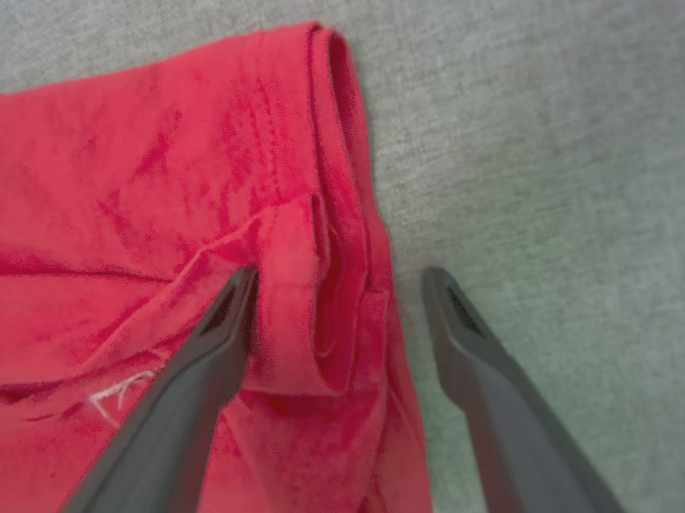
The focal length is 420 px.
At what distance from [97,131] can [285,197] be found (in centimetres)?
5.0

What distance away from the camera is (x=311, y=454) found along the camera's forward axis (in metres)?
0.103

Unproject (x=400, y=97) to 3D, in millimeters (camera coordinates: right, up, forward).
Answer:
(14, 38, 98)

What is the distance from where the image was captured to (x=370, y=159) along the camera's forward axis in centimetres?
10.0

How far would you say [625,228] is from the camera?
93 millimetres

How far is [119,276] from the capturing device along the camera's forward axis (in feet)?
0.353

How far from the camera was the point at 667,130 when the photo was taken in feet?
0.291

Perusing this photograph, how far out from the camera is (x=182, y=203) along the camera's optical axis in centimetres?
9.9

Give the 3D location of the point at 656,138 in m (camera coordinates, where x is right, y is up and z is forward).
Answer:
(0.068, 0.026, 0.089)

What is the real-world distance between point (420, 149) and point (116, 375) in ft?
0.330

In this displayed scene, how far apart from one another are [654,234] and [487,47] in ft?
0.183

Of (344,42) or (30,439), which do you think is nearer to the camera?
(344,42)

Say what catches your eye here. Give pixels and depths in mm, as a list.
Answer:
- garment [48,277]: 108 mm

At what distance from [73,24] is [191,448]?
0.389 feet

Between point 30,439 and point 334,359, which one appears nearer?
point 334,359

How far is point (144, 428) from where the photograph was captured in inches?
2.53

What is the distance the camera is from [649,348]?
0.314ft
